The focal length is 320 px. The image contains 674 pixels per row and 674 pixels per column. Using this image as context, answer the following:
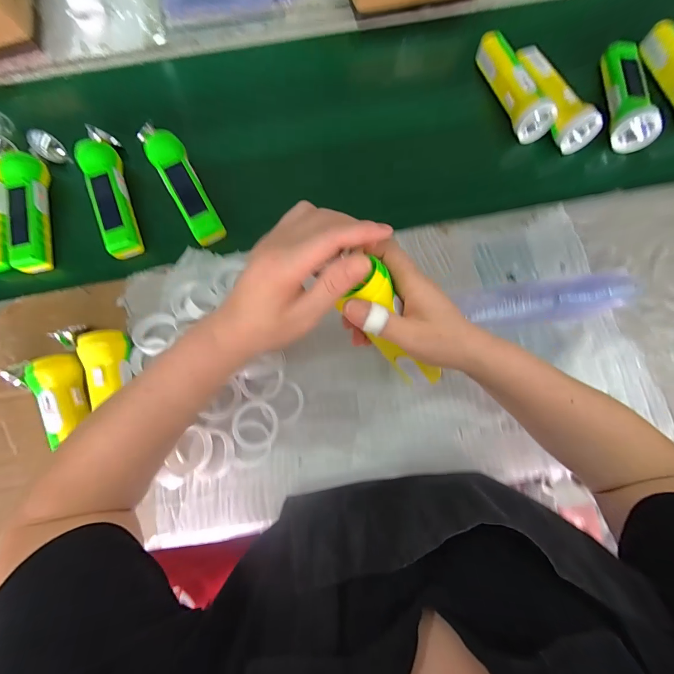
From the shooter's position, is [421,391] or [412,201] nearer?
[421,391]

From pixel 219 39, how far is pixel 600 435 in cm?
71.0

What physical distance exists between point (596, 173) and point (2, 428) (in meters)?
0.881

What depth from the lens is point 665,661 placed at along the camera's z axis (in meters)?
0.152

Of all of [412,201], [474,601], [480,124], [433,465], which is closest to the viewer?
[474,601]

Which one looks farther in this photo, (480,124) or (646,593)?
(480,124)

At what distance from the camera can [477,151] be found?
499 mm

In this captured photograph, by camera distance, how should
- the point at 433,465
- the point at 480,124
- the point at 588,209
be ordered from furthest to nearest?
1. the point at 480,124
2. the point at 588,209
3. the point at 433,465

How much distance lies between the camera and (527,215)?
0.442 metres

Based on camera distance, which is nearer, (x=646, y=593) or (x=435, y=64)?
(x=646, y=593)

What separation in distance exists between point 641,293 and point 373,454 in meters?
0.394

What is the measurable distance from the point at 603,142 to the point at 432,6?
31.9 centimetres

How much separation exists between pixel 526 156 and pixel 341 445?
1.620 feet

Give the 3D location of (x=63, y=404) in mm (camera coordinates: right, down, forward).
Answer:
(-305, 75, 359)

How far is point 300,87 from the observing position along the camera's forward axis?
0.536 metres

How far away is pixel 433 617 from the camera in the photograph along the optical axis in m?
0.184

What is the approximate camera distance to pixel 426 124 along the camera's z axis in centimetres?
52.6

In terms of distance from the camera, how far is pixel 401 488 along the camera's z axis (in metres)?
0.272

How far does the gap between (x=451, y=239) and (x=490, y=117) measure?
8.47 inches

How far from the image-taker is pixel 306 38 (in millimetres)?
509

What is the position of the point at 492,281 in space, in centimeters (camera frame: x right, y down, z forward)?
(20.7, -7.4, 43.0)

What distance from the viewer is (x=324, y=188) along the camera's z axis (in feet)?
1.975

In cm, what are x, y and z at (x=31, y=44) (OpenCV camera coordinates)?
(-44.8, -42.9, 47.3)
